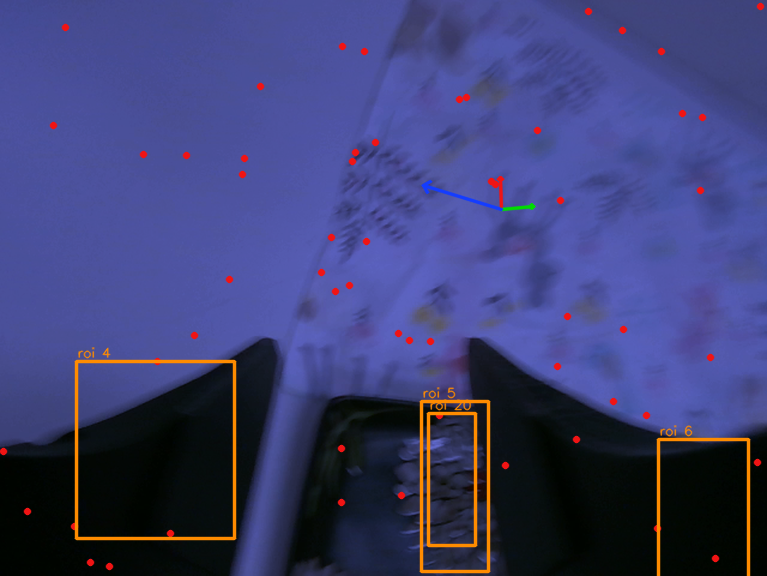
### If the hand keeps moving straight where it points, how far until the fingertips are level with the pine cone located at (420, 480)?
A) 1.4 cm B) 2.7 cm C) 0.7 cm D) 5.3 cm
B)

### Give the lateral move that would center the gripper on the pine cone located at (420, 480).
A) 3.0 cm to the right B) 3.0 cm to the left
A)

